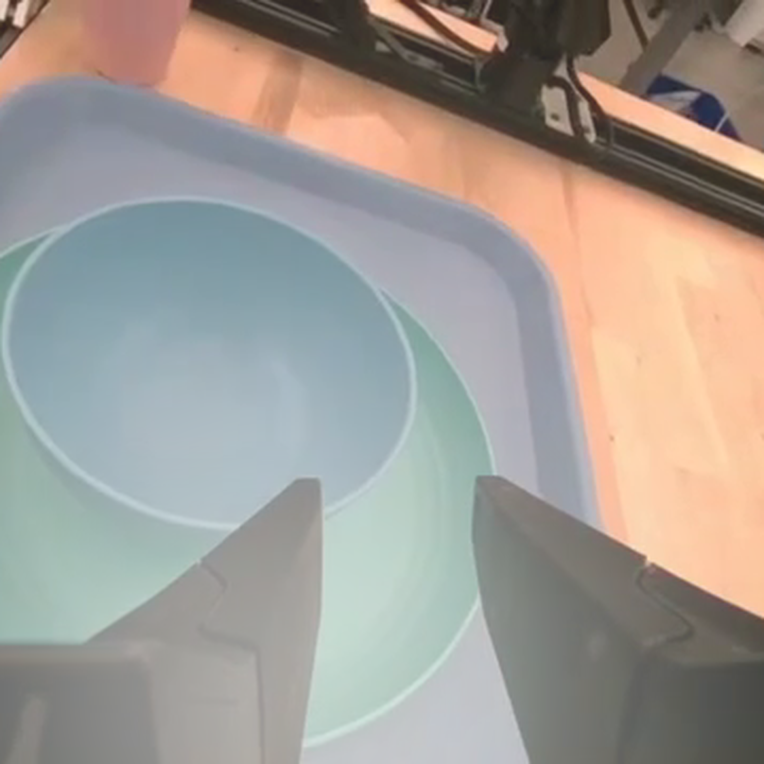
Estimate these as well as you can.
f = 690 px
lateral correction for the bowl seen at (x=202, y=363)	left by 7 cm
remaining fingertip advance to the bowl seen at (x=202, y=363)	20 cm
